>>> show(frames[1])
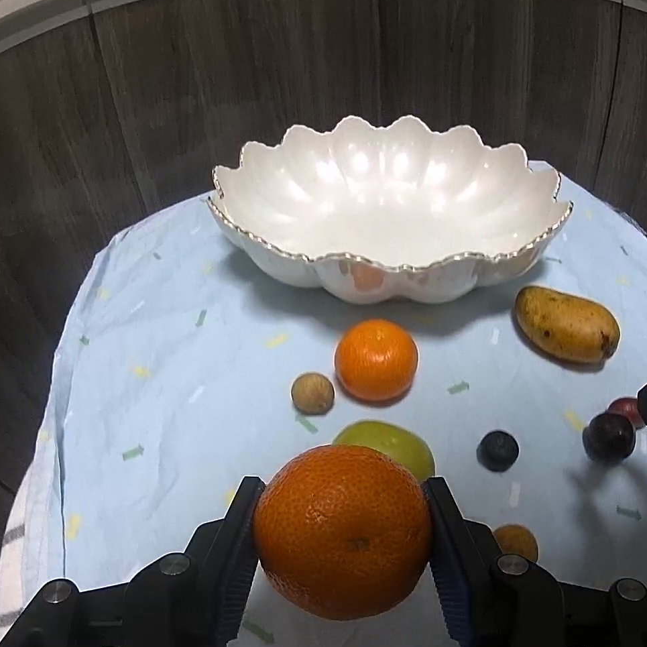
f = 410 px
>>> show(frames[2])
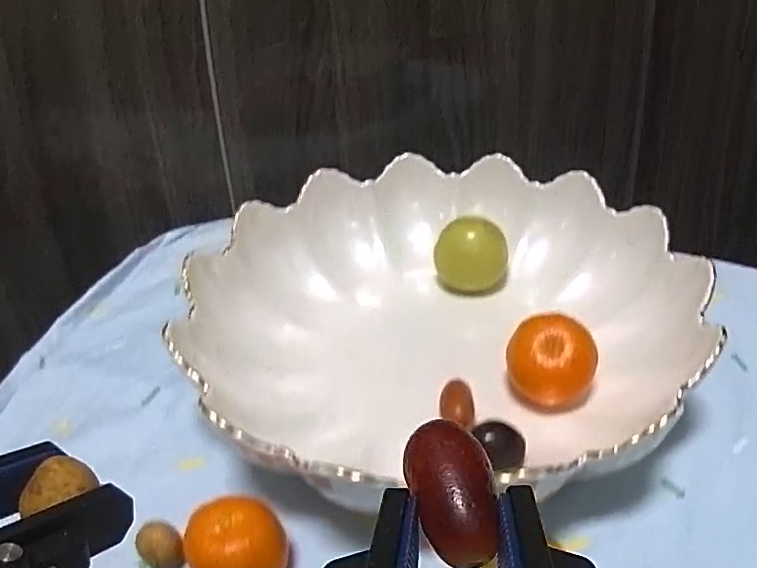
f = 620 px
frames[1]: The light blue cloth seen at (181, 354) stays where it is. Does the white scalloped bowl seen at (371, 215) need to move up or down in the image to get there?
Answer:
Down.
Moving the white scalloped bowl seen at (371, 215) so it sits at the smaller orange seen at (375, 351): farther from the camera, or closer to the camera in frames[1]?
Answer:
Closer.
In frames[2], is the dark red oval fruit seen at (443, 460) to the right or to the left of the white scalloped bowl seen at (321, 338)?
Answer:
Right.
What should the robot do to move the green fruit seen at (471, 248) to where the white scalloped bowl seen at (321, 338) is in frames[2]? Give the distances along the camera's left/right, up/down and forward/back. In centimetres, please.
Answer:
Left: 8.9 cm / down: 5.5 cm / back: 1.5 cm.
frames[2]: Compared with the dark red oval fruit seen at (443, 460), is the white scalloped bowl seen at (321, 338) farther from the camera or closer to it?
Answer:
Farther.
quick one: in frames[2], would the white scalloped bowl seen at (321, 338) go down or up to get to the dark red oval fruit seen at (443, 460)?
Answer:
Down.
